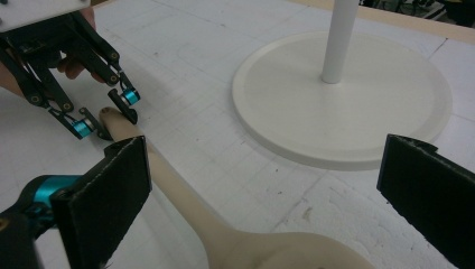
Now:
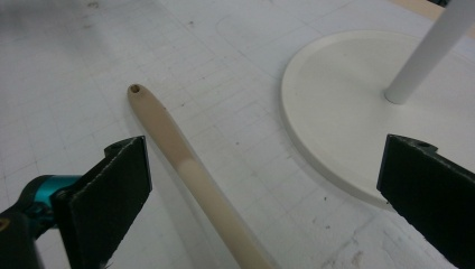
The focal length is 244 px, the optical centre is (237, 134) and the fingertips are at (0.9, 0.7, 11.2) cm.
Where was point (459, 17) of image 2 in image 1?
[346, 2]
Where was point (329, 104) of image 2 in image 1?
[275, 94]
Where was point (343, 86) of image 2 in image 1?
[285, 78]
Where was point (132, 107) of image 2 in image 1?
[103, 124]
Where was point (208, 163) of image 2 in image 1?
[172, 159]
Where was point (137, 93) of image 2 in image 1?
[106, 113]
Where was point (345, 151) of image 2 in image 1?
[291, 128]
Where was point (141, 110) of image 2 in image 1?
[110, 124]
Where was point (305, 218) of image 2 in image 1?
[259, 188]
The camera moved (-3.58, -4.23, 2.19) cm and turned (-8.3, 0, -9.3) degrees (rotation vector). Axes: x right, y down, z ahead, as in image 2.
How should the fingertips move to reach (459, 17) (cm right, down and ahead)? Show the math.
Match in image 1: (346, 2)
Lens distortion: small
Without the rotation = (346, 2) rotated by (8.3, 0, 9.3) degrees = (381, -26)
Disparity in x = 381 − 459 = -78 px
Pixels from centre = 381 − 237 = 144 px
Depth = (focal length × move right − pixels from centre × move ahead) ÷ disparity = (244 × (-3.58) − 144 × 2.19) ÷ (-78) = (-873.52 − 315.36) ÷ (-78) = -1188.88 ÷ (-78) = 15.2 cm
Right of the camera = (x − centre x) × depth ÷ focal length = (459 − 237) × 15.2 ÷ 244 = 13.8 cm
Down from the camera = (y − centre y) × depth ÷ focal length = (17 − 134) × 15.2 ÷ 244 = -7.3 cm
Offset = (right, down, depth) − fingertips = (13.8, -7.3, 15.2) − (0.9, 0.7, 11.2) = (12.9, -8.0, 4.0) cm
Between the fingers? no
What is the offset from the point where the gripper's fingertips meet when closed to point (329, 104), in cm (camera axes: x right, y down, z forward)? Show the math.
Match in image 1: (275, 94)
Lens distortion: small
Without the rotation = (275, 94) rotated by (8.3, 0, 9.3) degrees = (285, 64)
Disparity in x = 285 − 329 = -44 px
Pixels from centre = 285 − 237 = 48 px
Depth = (focal length × move right − pixels from centre × move ahead) ÷ disparity = (244 × (-3.58) − 48 × 2.19) ÷ (-44) = (-873.52 − 105.12) ÷ (-44) = -978.64 ÷ (-44) = 22.2 cm
Right of the camera = (x − centre x) × depth ÷ focal length = (329 − 237) × 22.2 ÷ 244 = 8.4 cm
Down from the camera = (y − centre y) × depth ÷ focal length = (104 − 134) × 22.2 ÷ 244 = -2.7 cm
Offset = (right, down, depth) − fingertips = (8.4, -2.7, 22.2) − (0.9, 0.7, 11.2) = (7.5, -3.4, 11.0) cm
Between the fingers? no
